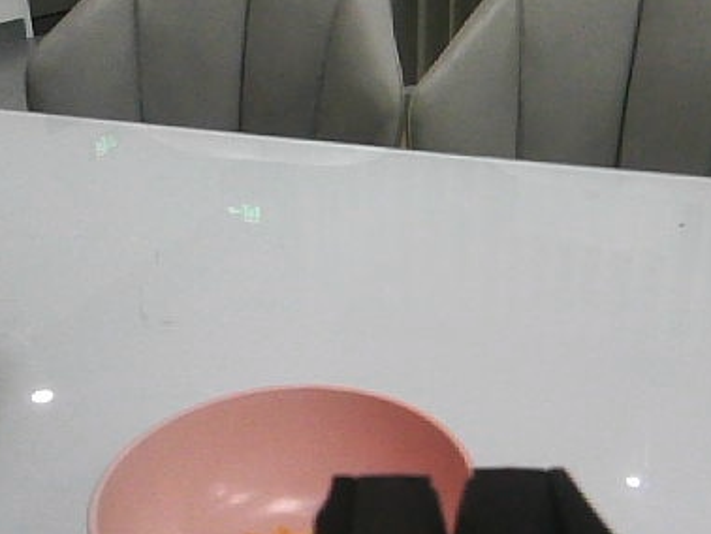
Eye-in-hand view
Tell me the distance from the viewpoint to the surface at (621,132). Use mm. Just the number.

1128

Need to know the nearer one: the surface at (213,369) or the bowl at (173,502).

bowl at (173,502)

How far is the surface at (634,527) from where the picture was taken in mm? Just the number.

394

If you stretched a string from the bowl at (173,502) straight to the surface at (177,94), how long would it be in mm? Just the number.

948

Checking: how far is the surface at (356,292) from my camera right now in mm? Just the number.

616

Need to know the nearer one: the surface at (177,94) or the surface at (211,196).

surface at (211,196)

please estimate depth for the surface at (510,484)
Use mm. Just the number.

110

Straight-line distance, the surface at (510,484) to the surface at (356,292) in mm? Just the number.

506

